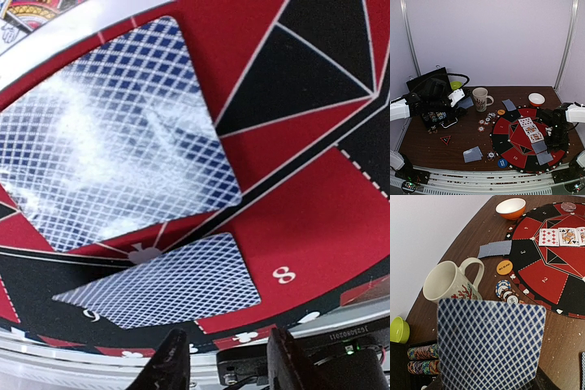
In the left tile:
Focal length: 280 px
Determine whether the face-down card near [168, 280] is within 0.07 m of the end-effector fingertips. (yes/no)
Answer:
Yes
